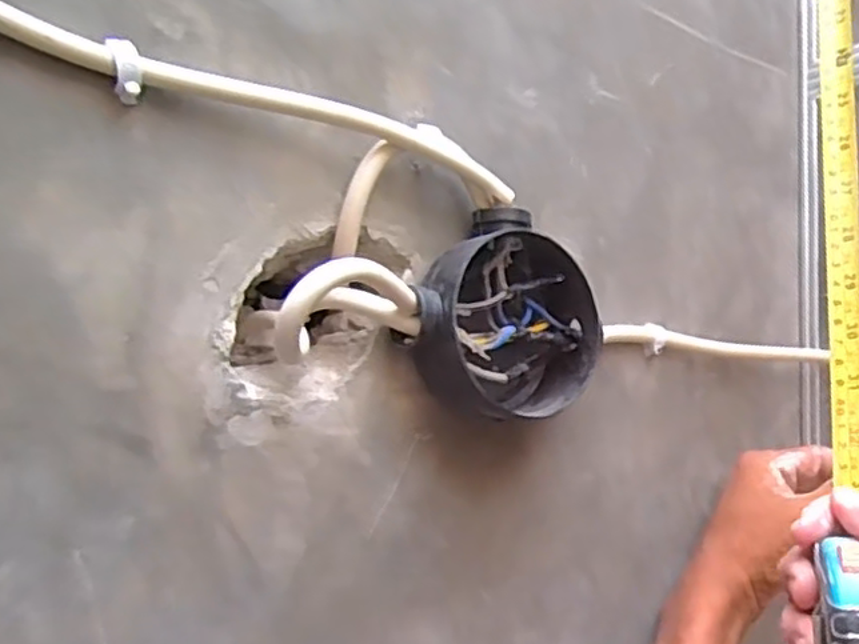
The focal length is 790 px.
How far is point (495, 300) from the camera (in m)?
0.346
